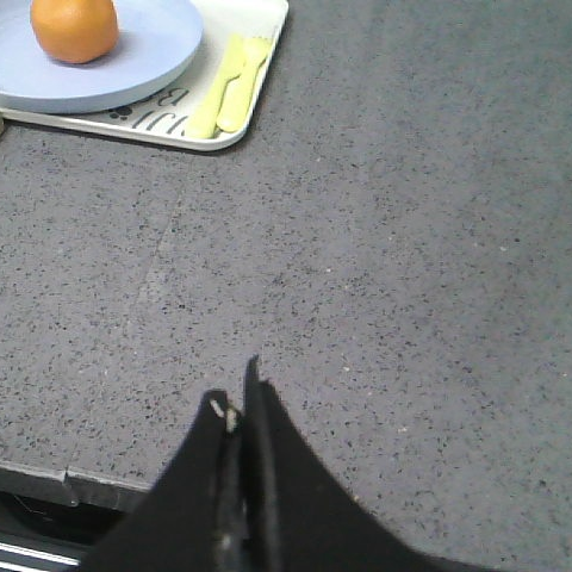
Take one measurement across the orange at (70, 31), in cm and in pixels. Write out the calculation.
Real size ≈ 7.0 cm
Edge pixels: (33, 31), (118, 31)
Size in pixels = 118 − 33 = 85 px
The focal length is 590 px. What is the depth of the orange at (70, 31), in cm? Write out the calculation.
Depth = focal length × real size / size in pixels = 590 × 7.0 / 85 = 48.6 cm
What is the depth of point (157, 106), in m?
0.49
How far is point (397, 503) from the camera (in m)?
0.28
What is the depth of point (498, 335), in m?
0.35
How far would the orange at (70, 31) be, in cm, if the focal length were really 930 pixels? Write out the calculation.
Depth = focal length × real size / size in pixels = 930 × 7.0 / 85 = 76.6 cm
